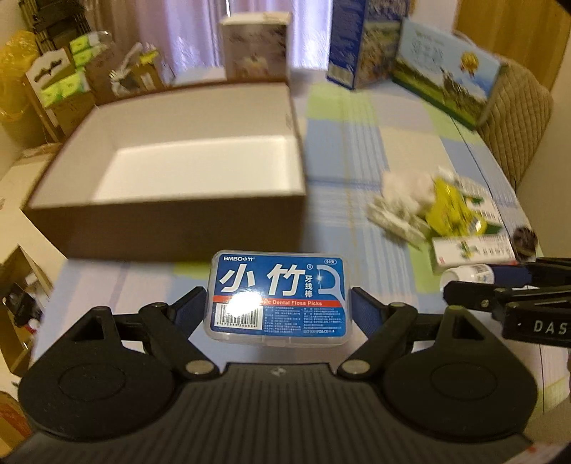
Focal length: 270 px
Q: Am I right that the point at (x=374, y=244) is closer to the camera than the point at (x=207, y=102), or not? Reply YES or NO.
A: YES
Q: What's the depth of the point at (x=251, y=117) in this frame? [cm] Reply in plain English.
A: I'd estimate 39.4 cm.
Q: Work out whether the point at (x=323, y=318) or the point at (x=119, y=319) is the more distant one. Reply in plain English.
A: Farther: the point at (x=323, y=318)
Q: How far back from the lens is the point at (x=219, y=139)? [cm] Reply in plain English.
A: Around 42.6 cm.
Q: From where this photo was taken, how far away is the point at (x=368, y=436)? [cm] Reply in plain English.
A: Maybe 3.7 cm.
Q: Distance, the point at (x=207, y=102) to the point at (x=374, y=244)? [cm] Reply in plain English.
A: The distance is about 31.5 cm.
